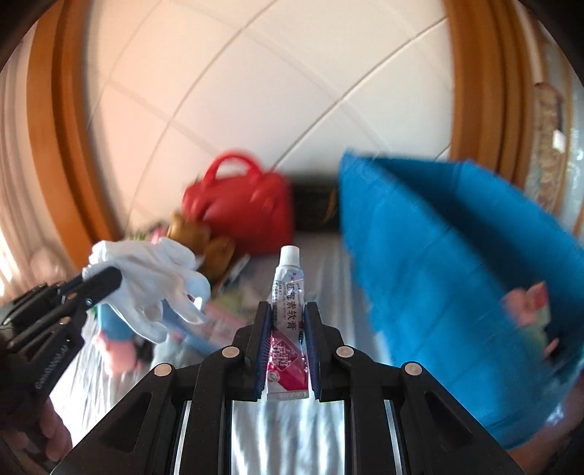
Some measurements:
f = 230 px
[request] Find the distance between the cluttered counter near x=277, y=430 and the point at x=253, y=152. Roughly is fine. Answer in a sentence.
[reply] It's about 76 centimetres.
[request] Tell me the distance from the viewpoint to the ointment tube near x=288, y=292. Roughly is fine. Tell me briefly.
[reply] About 13 centimetres.
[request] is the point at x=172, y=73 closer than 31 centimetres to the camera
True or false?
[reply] False.
